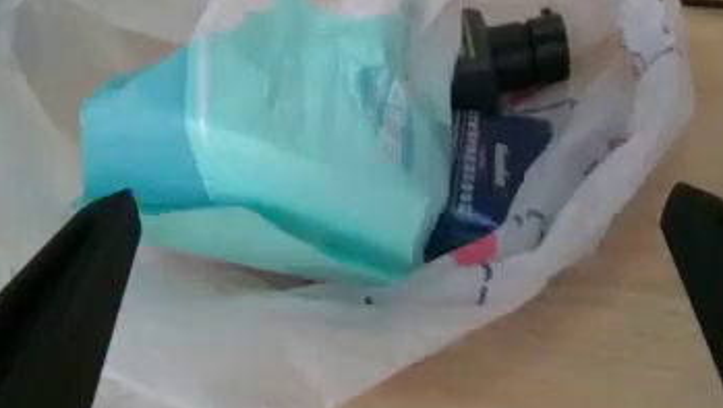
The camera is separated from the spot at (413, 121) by 20.2 centimetres.
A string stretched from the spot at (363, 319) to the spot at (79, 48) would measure 19.8 centimetres.
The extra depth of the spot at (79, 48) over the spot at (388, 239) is 10.8 centimetres.
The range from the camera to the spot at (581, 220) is 21.0 centimetres.
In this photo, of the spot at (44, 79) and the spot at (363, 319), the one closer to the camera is the spot at (363, 319).
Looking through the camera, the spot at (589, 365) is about 20.9 centimetres away.
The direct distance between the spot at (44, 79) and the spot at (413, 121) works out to 16.1 centimetres.
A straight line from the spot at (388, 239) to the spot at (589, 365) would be 7.7 centimetres long.
